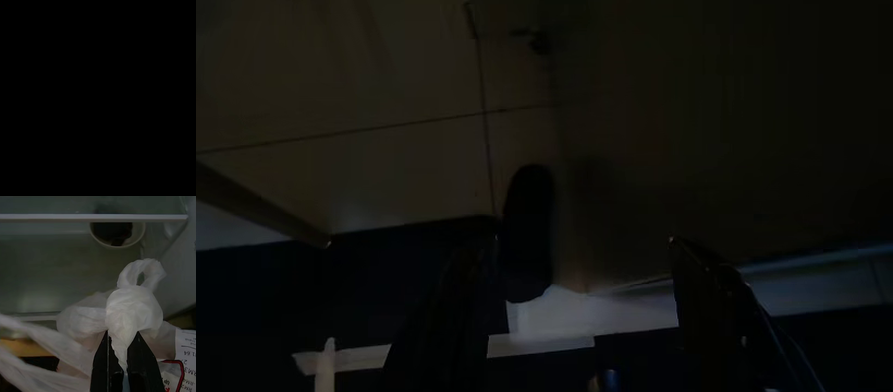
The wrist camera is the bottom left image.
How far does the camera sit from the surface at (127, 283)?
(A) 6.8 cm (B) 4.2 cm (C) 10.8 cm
(C)
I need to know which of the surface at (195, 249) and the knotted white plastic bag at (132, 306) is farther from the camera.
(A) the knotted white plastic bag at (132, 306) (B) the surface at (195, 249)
(B)
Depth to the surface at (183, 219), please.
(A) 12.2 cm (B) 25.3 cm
(B)
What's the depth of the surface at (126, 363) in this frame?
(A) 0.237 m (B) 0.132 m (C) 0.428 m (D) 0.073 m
(D)
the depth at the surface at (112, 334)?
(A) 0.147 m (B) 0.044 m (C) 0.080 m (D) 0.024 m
(C)
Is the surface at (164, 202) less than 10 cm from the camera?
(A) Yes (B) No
(B)
